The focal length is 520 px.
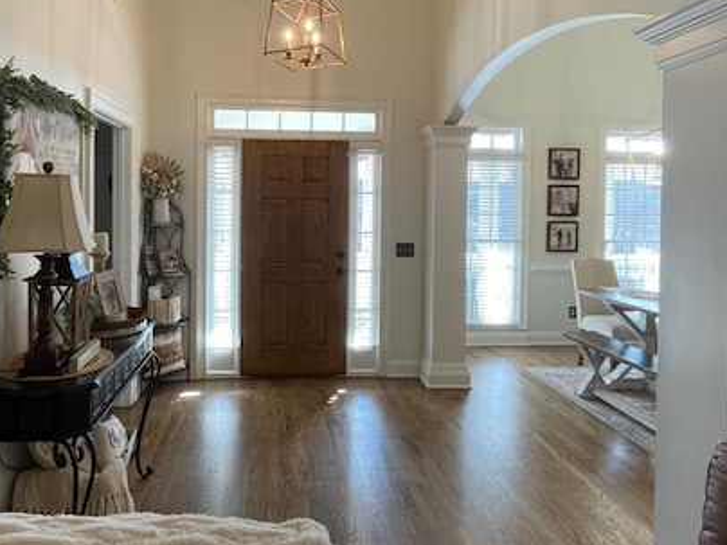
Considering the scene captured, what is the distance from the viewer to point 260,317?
15.5 ft

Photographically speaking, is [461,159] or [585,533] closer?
[585,533]

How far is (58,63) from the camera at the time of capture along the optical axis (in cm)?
245

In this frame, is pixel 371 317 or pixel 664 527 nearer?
pixel 664 527

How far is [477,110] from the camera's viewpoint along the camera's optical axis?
5.92 m

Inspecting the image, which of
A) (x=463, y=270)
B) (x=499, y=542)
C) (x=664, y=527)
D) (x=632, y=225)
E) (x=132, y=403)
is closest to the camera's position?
(x=664, y=527)

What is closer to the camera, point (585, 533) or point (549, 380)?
point (585, 533)

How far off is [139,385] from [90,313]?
186 cm

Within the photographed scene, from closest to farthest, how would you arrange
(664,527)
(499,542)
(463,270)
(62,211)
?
(62,211) < (664,527) < (499,542) < (463,270)

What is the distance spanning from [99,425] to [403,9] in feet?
13.5

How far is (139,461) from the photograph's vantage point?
122 inches

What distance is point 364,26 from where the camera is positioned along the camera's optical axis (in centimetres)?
454

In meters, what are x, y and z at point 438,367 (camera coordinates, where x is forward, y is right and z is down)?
(4.76, 0.61, 0.80)

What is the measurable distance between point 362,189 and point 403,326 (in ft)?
4.31

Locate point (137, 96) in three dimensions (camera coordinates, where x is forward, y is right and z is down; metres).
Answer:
(3.90, -1.83, -1.43)

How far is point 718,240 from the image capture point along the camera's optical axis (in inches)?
70.9

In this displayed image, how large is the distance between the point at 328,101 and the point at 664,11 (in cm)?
301

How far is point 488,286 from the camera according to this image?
6197 mm

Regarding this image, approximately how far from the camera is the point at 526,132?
6.01 metres

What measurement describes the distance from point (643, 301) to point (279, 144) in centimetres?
316

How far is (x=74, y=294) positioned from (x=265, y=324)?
2.70 meters

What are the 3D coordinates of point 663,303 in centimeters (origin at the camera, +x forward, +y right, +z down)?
(209, 108, 10)

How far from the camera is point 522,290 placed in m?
6.24
